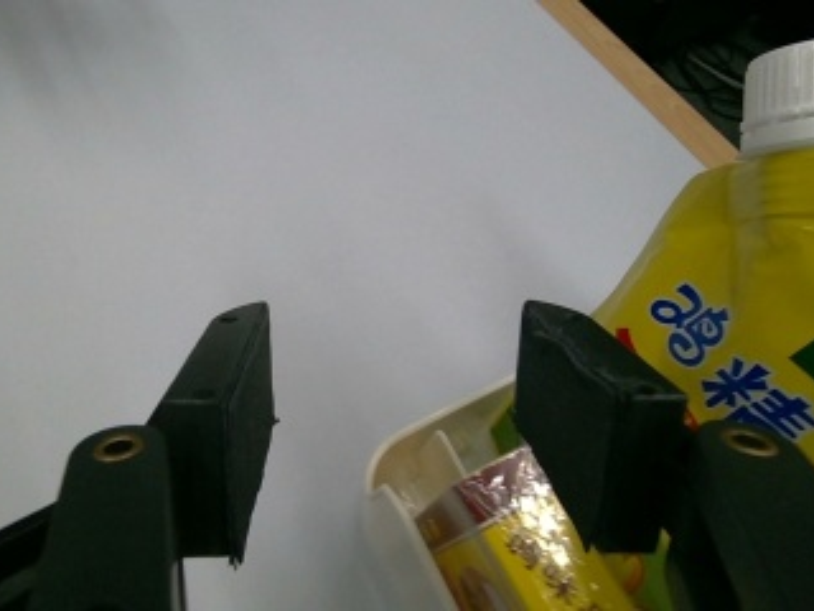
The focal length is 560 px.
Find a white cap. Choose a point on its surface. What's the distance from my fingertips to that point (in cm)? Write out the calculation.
Where the fingertips would meet: at (391, 338), depth ≈ 11.2 cm
White cap: at (802, 85), depth ≈ 11.2 cm
Ahead = object depth − fingertip depth = 11.2 − 11.2 = 0.0 cm
Right of the fingertips ≈ 8.4 cm
Down from the fingertips ≈ -5.1 cm
Distance = √(ahead² + right² + down²) = √(0.0² + 8.4² + (-5.1)²) = 9.8 cm
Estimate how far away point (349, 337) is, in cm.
29.2
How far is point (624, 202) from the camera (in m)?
0.373
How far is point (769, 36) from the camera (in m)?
1.821
